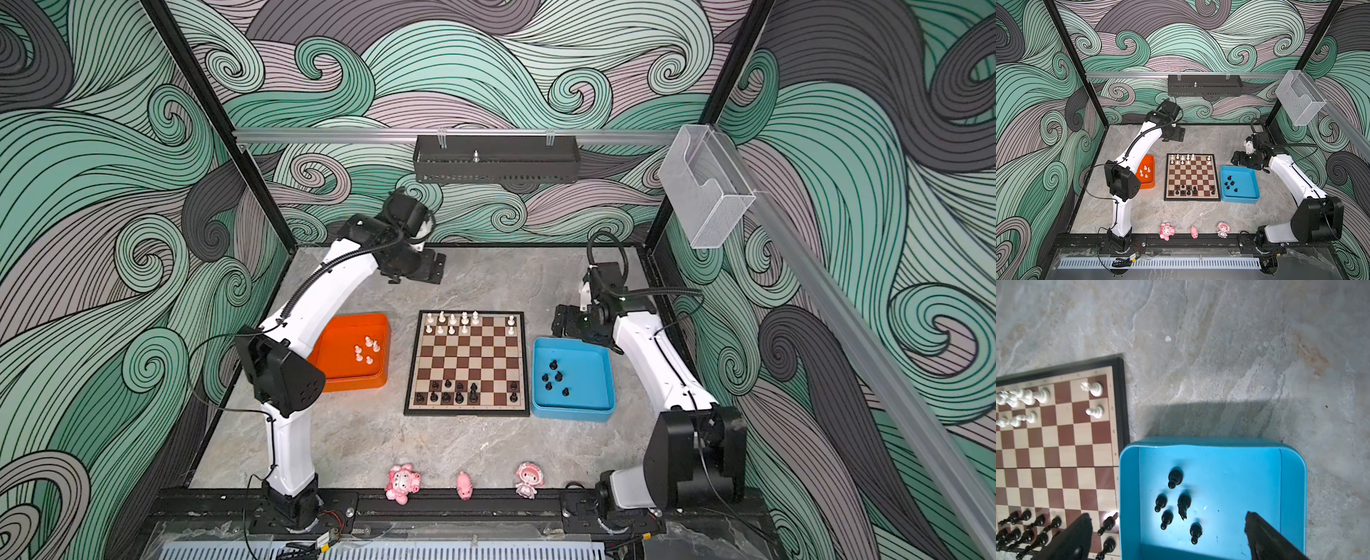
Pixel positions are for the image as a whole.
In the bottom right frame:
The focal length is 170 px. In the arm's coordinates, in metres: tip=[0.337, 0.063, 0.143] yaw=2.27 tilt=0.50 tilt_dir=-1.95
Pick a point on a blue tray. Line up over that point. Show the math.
Blue tray: pixel (1291, 486)
Going straight down, the gripper lands at: (1190, 463)
Gap right in the image ≈ 0.106 m
Gap up in the image ≈ -0.011 m
Image right, in the arm's axes = (cos(yaw), sin(yaw)) = (cos(2.27), sin(2.27)) = (-0.644, 0.765)
Image up, in the arm's axes = (-sin(yaw), cos(yaw)) = (-0.765, -0.644)
Move = gap right × image right + gap up × image up = 0.106 × (-0.644, 0.765) + (-0.011) × (-0.765, -0.644) = (-0.060, 0.088) m
Goal = tip + move = (0.337, 0.063) + (-0.060, 0.088) = (0.277, 0.151) m
Length of the move = √((-0.060)² + 0.088²) = 0.107 m
Lined up before moving (within 0.02 m)? 0.107 ≥ 0.02, so no
